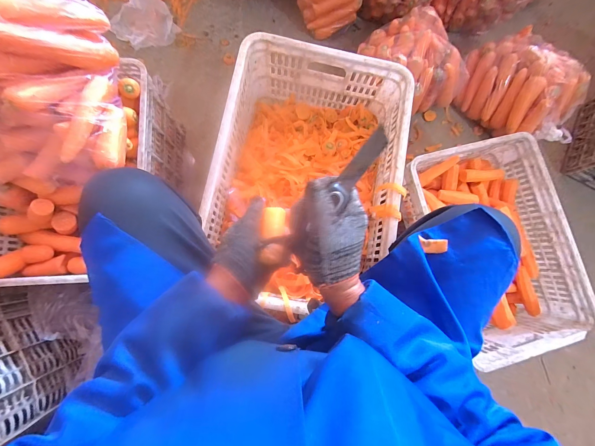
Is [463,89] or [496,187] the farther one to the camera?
[463,89]

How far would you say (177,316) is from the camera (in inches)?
10.95

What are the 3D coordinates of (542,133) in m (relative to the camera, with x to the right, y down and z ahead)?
(0.802, -0.294, 0.843)

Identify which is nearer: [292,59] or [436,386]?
[436,386]

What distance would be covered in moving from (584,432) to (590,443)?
0.126 ft

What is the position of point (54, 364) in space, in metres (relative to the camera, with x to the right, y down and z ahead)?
(-0.576, 0.337, 0.612)

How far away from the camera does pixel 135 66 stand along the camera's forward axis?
0.613m

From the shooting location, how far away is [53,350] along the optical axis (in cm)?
62.2

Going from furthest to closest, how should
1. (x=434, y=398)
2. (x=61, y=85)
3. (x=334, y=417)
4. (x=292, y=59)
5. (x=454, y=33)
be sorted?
(x=454, y=33) > (x=292, y=59) > (x=61, y=85) > (x=434, y=398) > (x=334, y=417)

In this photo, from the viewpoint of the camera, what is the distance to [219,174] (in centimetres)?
56.1

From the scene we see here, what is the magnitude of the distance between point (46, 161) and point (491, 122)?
129.3 centimetres

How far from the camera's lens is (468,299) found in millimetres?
359

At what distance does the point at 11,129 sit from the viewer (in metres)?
0.492

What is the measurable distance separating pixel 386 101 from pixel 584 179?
872 mm

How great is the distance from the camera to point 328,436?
16.8 cm

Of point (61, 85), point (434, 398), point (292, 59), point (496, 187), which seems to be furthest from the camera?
point (496, 187)

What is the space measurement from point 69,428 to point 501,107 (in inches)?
49.54

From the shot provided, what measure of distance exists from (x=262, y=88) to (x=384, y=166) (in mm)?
435

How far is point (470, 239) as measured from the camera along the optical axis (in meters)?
0.360

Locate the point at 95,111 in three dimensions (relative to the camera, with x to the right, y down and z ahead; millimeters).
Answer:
(-396, -218, 506)

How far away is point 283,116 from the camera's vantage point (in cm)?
78.3

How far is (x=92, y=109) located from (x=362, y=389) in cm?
64.4

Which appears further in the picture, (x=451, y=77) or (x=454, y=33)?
(x=454, y=33)
